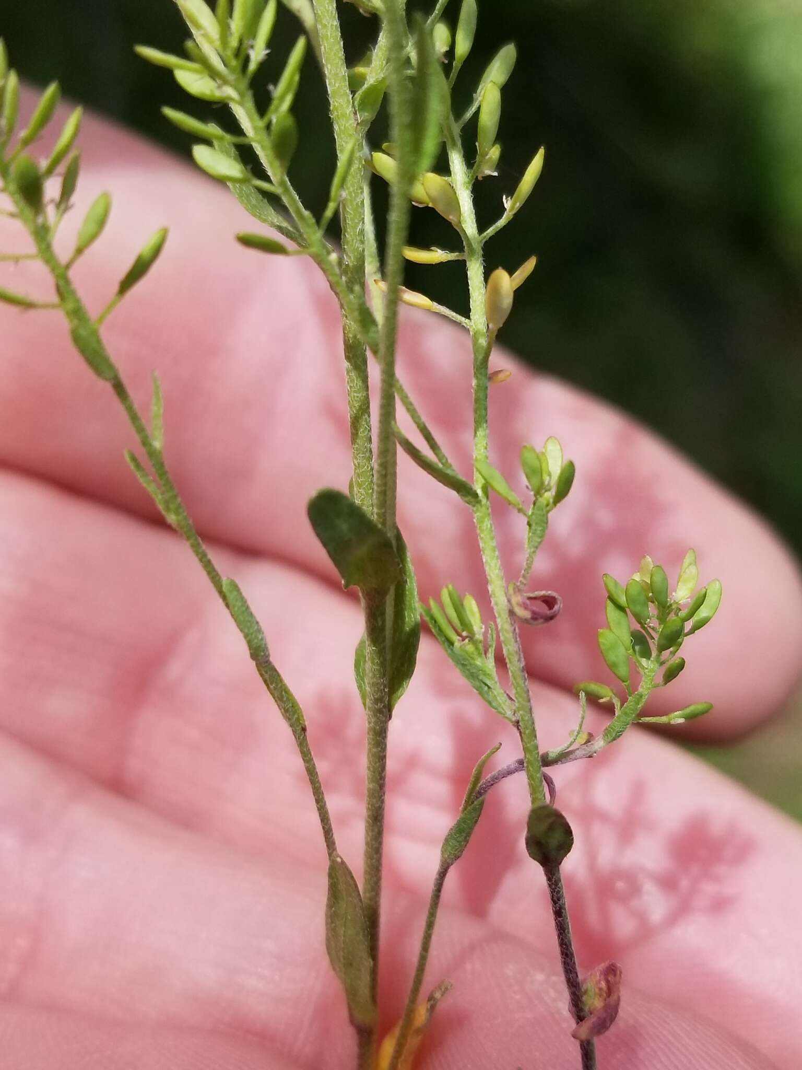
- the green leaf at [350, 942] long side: 13 mm
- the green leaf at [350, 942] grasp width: 3 mm
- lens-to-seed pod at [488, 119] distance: 90 mm
